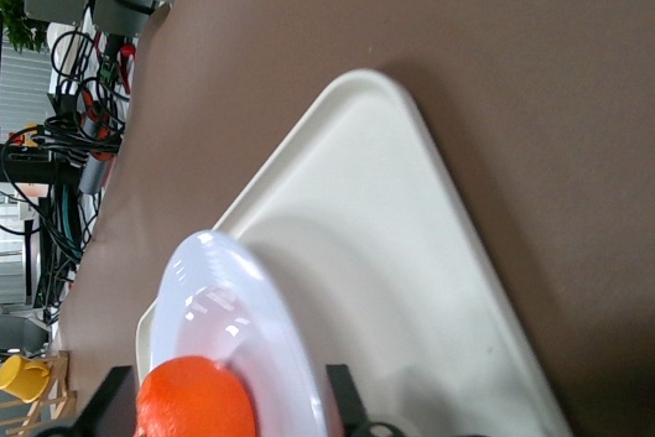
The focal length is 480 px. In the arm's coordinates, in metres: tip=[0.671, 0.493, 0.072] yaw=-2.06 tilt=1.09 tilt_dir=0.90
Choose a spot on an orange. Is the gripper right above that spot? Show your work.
Orange: pixel (197, 422)
Going straight down, the gripper lands at: (373, 357)
Error right in the image: about -0.069 m
Error up in the image: about -0.039 m
Image right, in the arm's axes = (cos(yaw), sin(yaw)) = (cos(-2.06), sin(-2.06)) = (-0.470, -0.883)
Image up, in the arm's axes = (-sin(yaw), cos(yaw)) = (0.883, -0.470)
Move = error right * image right + error up * image up = -0.069 * (-0.470, -0.883) + (-0.039) * (0.883, -0.470) = (-0.002, 0.079) m
Goal = tip + move = (0.671, 0.493) + (-0.002, 0.079) = (0.669, 0.572) m
Distance to move = sqrt((-0.002)^2 + 0.079^2) = 0.079 m
Lined up (within 0.02 m)? 0.079 >= 0.02, so no
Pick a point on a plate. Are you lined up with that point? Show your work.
Plate: pixel (222, 308)
Going straight down, the gripper lands at: (373, 357)
Error right in the image: about -0.103 m
Error up in the image: about 0.009 m
Image right, in the arm's axes = (cos(yaw), sin(yaw)) = (cos(-2.06), sin(-2.06)) = (-0.470, -0.883)
Image up, in the arm's axes = (-sin(yaw), cos(yaw)) = (0.883, -0.470)
Move = error right * image right + error up * image up = -0.103 * (-0.470, -0.883) + 0.009 * (0.883, -0.470) = (0.056, 0.087) m
Goal = tip + move = (0.671, 0.493) + (0.056, 0.087) = (0.727, 0.580) m
Distance to move = sqrt(0.056^2 + 0.087^2) = 0.103 m
Lined up (within 0.02 m)? 0.103 >= 0.02, so no
